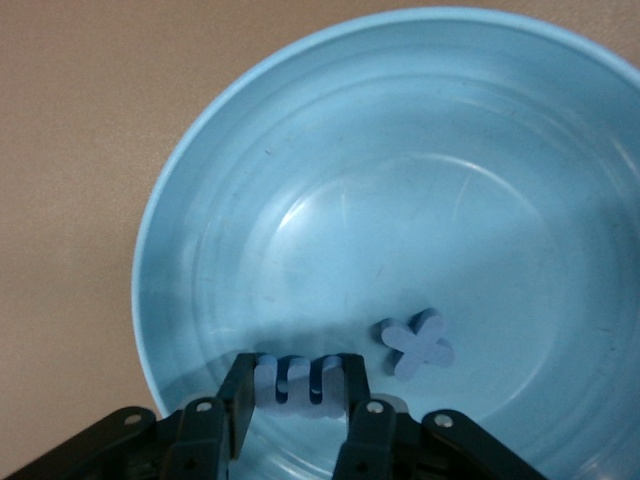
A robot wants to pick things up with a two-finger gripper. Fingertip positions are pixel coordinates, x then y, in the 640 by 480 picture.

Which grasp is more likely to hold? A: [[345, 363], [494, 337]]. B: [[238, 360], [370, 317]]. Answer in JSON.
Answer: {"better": "A", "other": "misses"}

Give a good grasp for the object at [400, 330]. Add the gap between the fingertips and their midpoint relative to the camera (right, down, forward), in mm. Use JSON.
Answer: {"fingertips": [[346, 365], [494, 322]], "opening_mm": 60, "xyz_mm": [38, 40, 153]}

